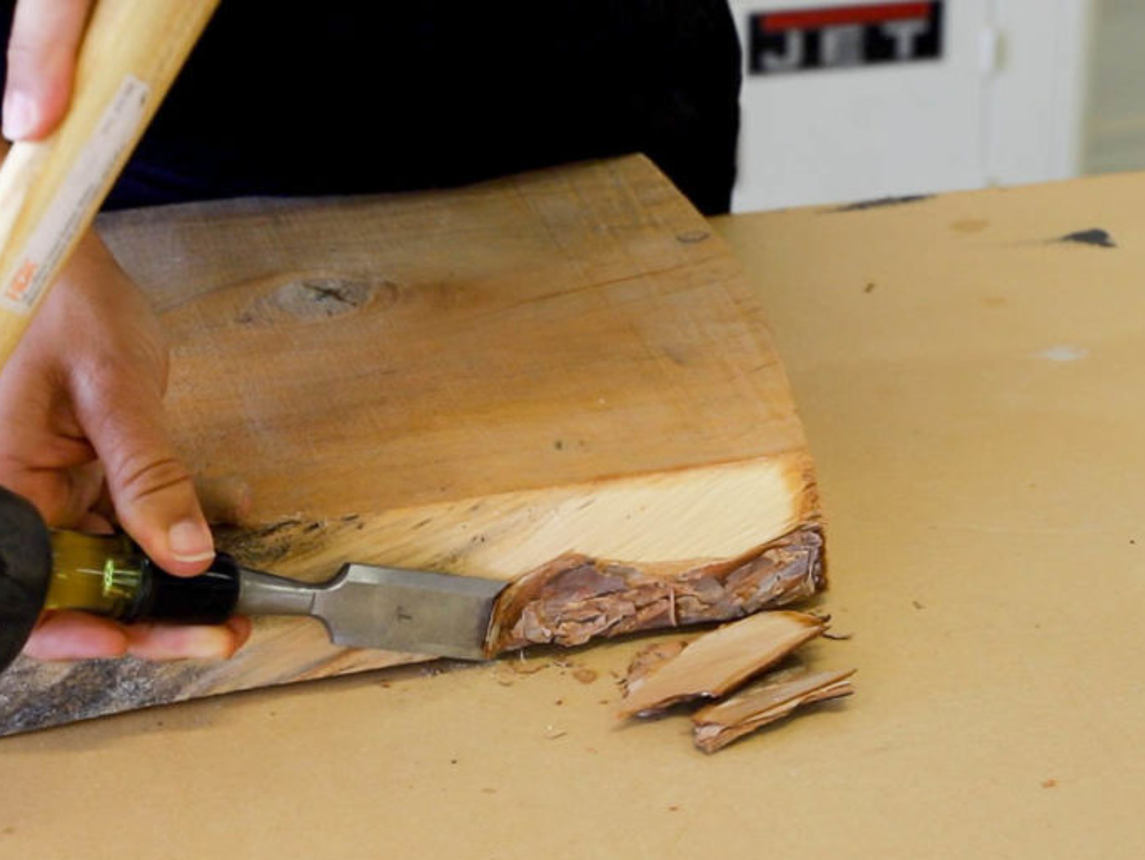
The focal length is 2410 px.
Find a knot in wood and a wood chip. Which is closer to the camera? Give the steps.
Knot in wood: pixel (326, 296), depth ≈ 97.7 cm
Wood chip: pixel (713, 662), depth ≈ 81.4 cm
Comparison: 81.4 < 97.7
Answer: wood chip
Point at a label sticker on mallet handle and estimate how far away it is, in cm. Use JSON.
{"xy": [77, 197], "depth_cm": 71.3}
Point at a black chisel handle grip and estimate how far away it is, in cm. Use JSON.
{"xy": [186, 595], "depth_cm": 78.6}
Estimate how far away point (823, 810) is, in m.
0.748
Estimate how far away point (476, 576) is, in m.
0.829
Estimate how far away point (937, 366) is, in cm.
98.8
